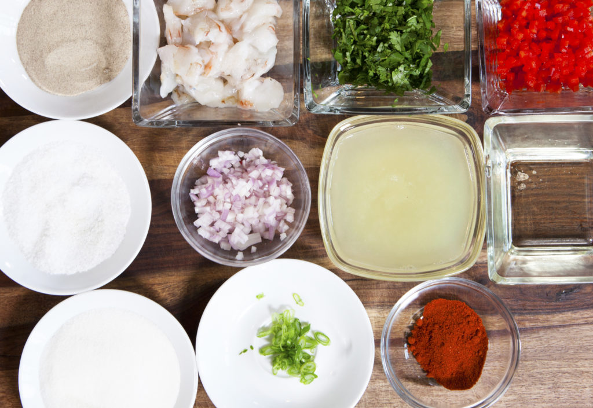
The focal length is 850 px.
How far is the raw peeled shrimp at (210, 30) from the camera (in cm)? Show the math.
Endpoints: (182, 36), (231, 36)
Real size ≈ 3.1 cm
Apparent size = 231 - 182 = 49 px
Depth = focal length × real size / apparent size = 850 × 3.1 / 49 = 53.8 cm
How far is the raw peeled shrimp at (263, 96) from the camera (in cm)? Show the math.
Endpoints: (237, 95), (283, 95)
Real size ≈ 2.9 cm
Apparent size = 283 - 237 = 46 px
Depth = focal length × real size / apparent size = 850 × 2.9 / 46 = 53.6 cm
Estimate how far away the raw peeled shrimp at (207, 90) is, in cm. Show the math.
Endpoints: (185, 89), (236, 90)
Real size ≈ 3.2 cm
Apparent size = √((236 - 185)² + (90 - 89)²) = 51 px
Depth = focal length × real size / apparent size = 850 × 3.2 / 51 = 53.3 cm
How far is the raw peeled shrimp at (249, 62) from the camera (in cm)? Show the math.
Endpoints: (222, 62), (274, 62)
Real size ≈ 3.3 cm
Apparent size = 274 - 222 = 52 px
Depth = focal length × real size / apparent size = 850 × 3.3 / 52 = 53.9 cm
